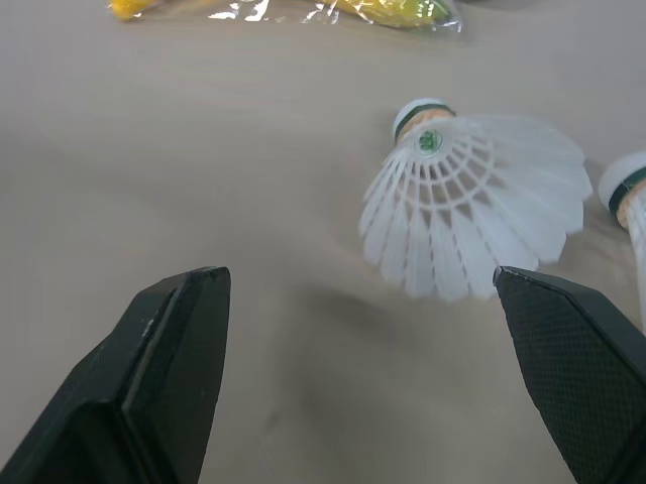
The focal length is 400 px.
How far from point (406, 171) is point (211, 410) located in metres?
0.118

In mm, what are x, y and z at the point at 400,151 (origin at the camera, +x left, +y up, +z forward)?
(-31, 38, 166)

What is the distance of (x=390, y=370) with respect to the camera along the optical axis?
0.115 m

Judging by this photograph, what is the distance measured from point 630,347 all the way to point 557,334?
1.4 cm

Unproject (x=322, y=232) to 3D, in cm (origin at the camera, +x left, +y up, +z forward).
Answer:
(0.1, 0.3, 15.3)

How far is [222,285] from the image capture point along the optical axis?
95mm

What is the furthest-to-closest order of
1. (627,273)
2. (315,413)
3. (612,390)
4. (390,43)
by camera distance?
(390,43) → (627,273) → (315,413) → (612,390)

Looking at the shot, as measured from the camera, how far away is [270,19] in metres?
0.270

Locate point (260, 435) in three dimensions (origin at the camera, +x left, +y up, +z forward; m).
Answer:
(0.016, -0.049, 0.098)

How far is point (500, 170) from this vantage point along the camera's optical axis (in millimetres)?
158

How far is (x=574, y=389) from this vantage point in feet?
0.230

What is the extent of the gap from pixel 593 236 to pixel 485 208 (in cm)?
4.7

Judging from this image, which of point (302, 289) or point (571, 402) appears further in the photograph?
point (302, 289)

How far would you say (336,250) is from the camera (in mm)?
149

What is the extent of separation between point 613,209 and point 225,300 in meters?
0.155

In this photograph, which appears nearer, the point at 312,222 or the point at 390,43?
the point at 312,222

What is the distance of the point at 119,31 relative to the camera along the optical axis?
256 mm

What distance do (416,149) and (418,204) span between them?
25 millimetres

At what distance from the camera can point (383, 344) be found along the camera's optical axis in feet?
0.403

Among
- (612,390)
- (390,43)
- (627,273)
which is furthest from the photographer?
(390,43)

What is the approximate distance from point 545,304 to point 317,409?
0.204ft

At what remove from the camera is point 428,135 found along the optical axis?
0.165m

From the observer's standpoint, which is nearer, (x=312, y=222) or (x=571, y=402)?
(x=571, y=402)
